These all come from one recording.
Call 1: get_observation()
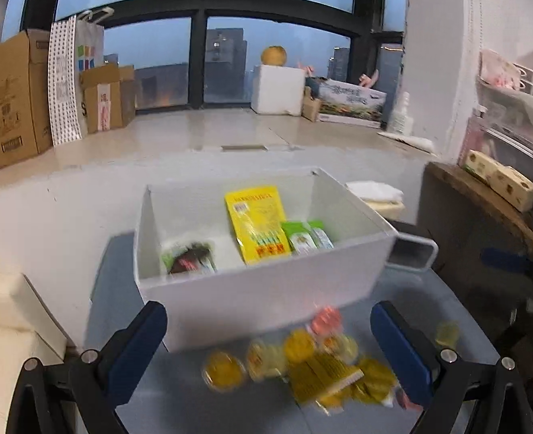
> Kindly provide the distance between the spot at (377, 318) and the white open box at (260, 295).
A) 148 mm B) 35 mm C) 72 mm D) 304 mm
A
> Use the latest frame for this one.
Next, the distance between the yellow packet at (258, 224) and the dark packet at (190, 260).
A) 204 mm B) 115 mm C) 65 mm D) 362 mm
B
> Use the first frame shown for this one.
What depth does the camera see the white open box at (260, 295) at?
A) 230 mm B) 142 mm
A
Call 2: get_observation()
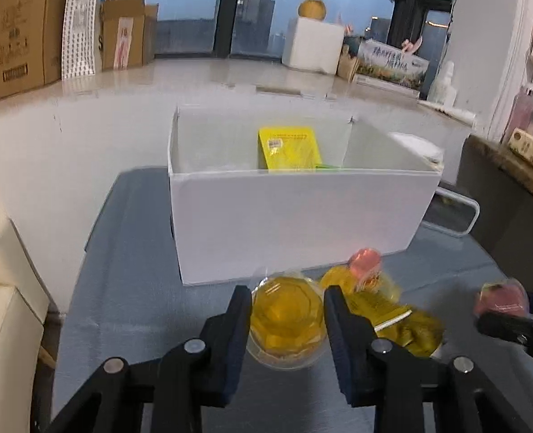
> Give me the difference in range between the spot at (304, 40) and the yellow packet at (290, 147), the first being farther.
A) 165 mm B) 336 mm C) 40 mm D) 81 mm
B
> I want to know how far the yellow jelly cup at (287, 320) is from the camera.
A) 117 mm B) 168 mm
A
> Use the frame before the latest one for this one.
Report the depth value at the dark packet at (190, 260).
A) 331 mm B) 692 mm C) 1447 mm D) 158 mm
A
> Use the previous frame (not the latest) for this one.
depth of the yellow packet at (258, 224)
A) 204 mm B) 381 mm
B
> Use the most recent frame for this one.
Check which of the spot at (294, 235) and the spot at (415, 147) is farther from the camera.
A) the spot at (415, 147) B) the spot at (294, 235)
A
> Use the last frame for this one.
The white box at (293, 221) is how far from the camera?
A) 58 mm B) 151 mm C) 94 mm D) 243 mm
D
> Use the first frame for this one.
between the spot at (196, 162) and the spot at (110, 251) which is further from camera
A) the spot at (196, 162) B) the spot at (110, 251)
A
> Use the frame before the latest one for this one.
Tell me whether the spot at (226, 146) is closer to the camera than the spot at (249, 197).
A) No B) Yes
A
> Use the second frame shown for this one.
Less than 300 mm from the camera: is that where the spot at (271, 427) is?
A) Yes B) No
A
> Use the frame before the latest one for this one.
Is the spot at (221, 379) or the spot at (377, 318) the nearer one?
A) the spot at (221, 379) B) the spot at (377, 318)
B
